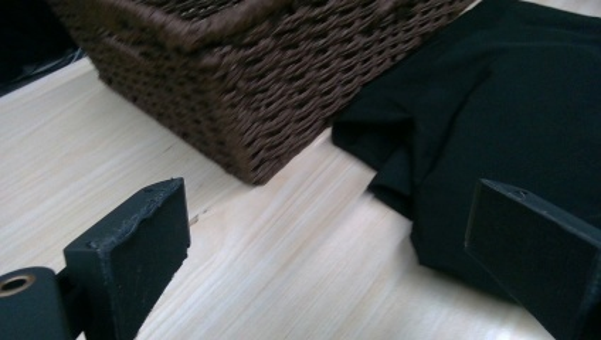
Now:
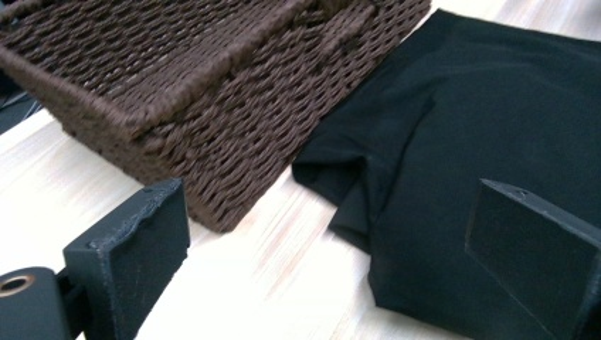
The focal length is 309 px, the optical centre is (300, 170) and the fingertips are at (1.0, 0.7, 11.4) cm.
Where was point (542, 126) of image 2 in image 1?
out of view
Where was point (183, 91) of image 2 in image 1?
[246, 11]
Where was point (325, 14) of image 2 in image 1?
out of view
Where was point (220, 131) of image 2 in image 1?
[271, 69]
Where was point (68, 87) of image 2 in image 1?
[126, 3]
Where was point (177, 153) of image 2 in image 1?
[229, 80]
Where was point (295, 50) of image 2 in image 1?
[353, 0]
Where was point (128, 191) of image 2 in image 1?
[157, 141]
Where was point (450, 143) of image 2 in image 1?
[505, 113]
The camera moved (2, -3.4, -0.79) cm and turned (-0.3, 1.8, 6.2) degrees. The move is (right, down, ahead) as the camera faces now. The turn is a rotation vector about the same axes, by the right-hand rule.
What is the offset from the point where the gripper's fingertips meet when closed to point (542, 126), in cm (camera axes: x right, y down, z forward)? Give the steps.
In image 1: out of view, so can't triangulate
Depth ≈ 20.9 cm
Right of the camera = (x − centre x) × depth / focal length = (542 − 300) × 20.9 / 309 = 16.4 cm
Down from the camera = (y − centre y) × depth / focal length = (126 − 170) × 20.9 / 309 = -3.0 cm
Offset = (right, down, depth) − fingertips = (16.4, -3.0, 20.9) − (1.0, 0.7, 11.4) = (15.4, -3.7, 9.5) cm
Would closing now pinch that exact spot? no
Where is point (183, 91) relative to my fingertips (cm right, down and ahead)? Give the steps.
In image 1: (246, 11)
Lens distortion: small
With the camera's turn undone = (246, 11) rotated by (0.3, -1.8, -6.2) degrees = (219, 15)
Parallax in y = 15 − 91 = -76 px
Pixels from centre = 15 − 170 = -155 px
Depth = (focal length × move down − pixels from centre × move ahead) / parallax = (309 × (-3.4) − (-155) × (-0.79)) / (-76) = (-1050.6 − 122.45) / (-76) = -1173.05 / (-76) = 15.4 cm
Right of the camera = (x − centre x) × depth / focal length = (183 − 300) × 15.4 / 309 = -5.8 cm
Down from the camera = (y − centre y) × depth / focal length = (91 − 170) × 15.4 / 309 = -3.9 cm
Offset = (right, down, depth) − fingertips = (-5.8, -3.9, 15.4) − (1.0, 0.7, 11.4) = (-6.8, -4.6, 4.0) cm
Would closing now pinch that exact spot? no
